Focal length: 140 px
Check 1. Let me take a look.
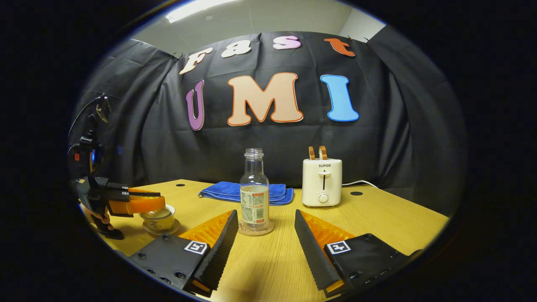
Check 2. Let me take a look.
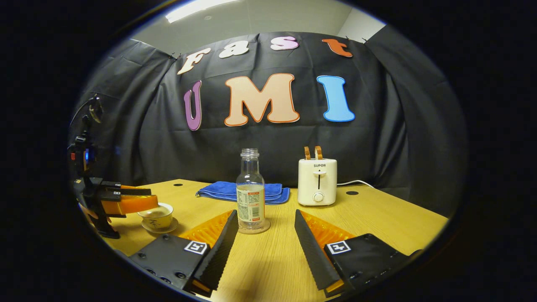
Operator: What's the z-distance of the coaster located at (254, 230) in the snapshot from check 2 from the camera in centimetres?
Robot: About 24.7 cm.
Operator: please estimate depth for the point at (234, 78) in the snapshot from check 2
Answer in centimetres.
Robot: Estimated at 65.7 cm.
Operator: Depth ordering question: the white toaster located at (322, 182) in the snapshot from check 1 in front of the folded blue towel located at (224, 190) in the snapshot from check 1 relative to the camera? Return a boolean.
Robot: true
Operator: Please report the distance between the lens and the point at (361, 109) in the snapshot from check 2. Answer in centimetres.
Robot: Around 54.5 cm.
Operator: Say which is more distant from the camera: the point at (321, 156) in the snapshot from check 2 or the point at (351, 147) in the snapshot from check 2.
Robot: Probably the point at (351, 147) in the snapshot from check 2.
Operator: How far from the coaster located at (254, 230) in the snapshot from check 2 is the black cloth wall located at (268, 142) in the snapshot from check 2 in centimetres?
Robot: I'd say 47.2 cm.
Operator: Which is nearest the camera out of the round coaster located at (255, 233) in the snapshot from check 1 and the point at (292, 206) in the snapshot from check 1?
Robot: The round coaster located at (255, 233) in the snapshot from check 1 is nearer.
